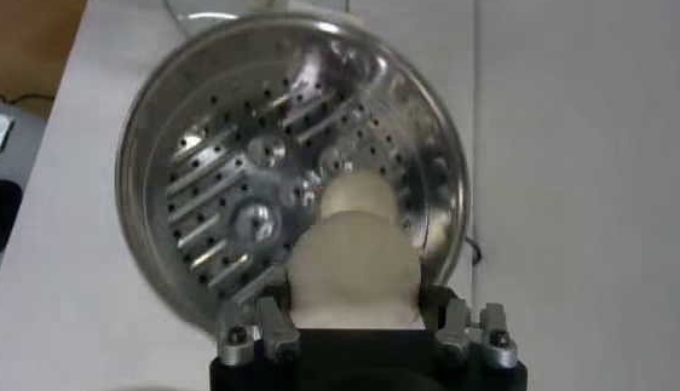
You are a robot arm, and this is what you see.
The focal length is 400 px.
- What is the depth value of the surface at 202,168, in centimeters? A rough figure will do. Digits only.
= 38
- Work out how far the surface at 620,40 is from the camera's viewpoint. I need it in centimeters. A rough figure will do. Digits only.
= 43
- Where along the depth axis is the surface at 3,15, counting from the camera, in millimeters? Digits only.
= 1230
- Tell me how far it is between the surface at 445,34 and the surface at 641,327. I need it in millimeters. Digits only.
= 523
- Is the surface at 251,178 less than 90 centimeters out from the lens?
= Yes
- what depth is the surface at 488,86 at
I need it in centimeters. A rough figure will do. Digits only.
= 66
